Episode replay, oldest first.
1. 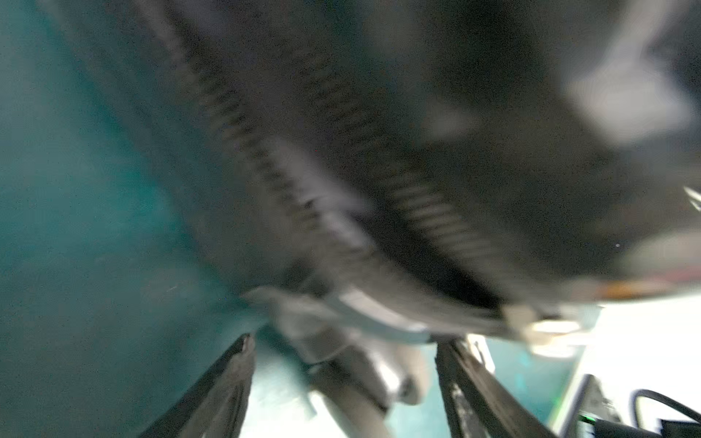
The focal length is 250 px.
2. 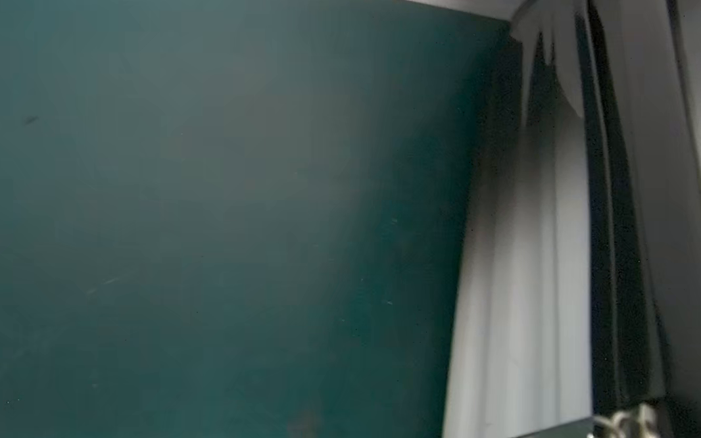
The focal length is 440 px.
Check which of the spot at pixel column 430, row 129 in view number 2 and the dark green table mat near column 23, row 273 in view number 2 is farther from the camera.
the spot at pixel column 430, row 129 in view number 2
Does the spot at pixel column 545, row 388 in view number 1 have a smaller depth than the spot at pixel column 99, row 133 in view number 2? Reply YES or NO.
NO
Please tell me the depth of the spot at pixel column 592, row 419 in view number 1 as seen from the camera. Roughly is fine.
314 mm
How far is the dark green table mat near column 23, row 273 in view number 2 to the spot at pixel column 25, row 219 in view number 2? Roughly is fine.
26 mm
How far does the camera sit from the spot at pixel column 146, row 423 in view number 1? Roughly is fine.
117 mm
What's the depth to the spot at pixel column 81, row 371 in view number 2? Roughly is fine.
165 mm
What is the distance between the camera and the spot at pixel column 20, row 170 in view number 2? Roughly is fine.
191 mm
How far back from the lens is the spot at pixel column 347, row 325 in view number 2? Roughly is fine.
232 mm
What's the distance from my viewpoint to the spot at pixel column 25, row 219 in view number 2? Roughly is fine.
181 mm
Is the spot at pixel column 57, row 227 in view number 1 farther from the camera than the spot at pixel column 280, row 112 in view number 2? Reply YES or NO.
NO
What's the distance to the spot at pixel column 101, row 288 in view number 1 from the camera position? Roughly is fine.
122 mm
